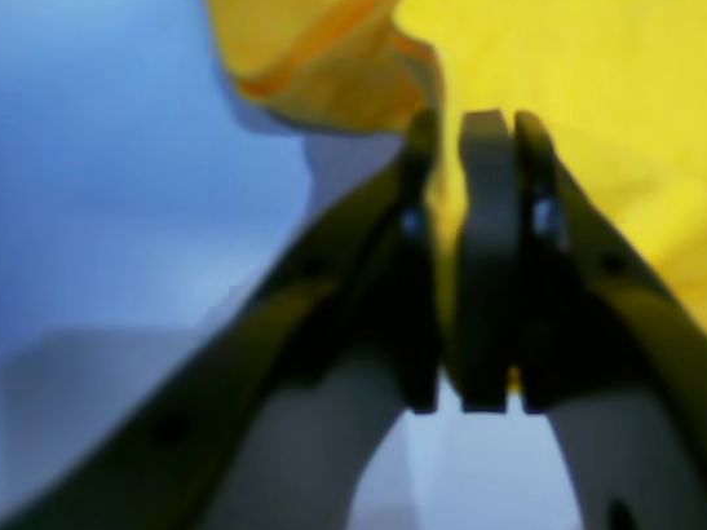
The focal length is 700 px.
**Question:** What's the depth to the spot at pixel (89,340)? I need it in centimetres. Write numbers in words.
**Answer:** eighteen centimetres

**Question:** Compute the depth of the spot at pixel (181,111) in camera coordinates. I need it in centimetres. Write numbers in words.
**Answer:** sixteen centimetres

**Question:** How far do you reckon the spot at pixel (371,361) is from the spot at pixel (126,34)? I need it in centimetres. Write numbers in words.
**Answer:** eleven centimetres

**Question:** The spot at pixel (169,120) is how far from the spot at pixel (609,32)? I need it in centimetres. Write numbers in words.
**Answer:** ten centimetres

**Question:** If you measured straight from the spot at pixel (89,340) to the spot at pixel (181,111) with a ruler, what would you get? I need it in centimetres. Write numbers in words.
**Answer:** six centimetres

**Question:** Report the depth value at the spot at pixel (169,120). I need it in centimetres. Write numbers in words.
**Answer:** seventeen centimetres

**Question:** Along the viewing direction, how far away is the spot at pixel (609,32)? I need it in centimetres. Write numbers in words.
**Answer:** fifteen centimetres

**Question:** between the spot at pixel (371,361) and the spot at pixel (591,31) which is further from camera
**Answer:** the spot at pixel (591,31)

